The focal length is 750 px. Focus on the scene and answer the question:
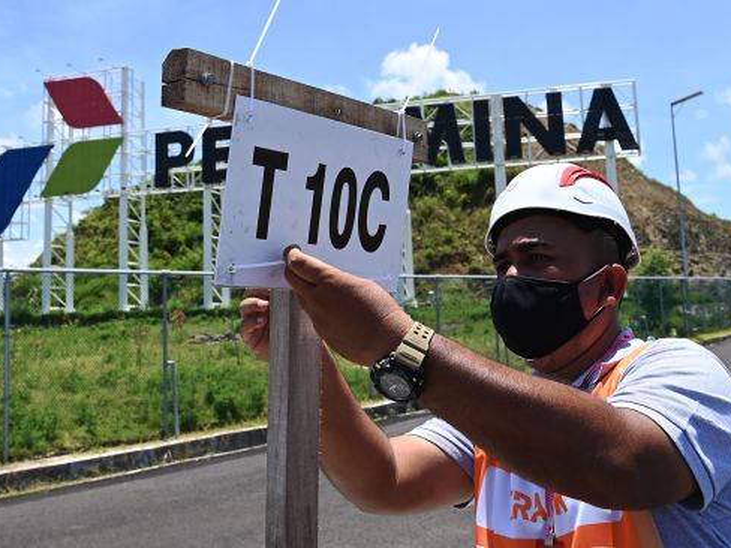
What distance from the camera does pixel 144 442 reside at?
9297 millimetres

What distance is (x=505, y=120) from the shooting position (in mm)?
26789

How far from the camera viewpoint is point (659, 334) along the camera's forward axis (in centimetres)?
2191

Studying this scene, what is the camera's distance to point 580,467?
1.23 metres

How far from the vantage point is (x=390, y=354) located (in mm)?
1270

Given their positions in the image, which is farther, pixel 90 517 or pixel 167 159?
pixel 167 159

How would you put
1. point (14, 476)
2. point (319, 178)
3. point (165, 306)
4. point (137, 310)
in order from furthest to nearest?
1. point (137, 310)
2. point (165, 306)
3. point (14, 476)
4. point (319, 178)

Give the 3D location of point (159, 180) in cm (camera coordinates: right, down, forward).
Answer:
(-827, -376, 3016)

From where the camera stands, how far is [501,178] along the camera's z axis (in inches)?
1001

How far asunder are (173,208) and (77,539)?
4409 centimetres

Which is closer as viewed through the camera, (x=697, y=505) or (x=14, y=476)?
(x=697, y=505)

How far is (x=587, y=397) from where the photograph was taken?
1.27m

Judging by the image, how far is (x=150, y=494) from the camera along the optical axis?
23.8 feet

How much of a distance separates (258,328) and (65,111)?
30873 mm

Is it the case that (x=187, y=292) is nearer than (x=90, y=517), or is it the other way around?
(x=90, y=517)

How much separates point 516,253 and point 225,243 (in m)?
0.67

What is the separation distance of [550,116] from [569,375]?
25.7m

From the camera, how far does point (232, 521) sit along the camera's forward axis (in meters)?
6.09

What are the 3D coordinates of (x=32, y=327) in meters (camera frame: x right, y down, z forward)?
(-4.23, 0.67, 9.56)

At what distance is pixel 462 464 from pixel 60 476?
7.15 meters

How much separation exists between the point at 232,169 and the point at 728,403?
41.3 inches

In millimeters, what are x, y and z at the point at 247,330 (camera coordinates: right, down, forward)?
(-281, 134, 1795)

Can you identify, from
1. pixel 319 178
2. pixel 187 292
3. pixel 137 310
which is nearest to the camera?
pixel 319 178
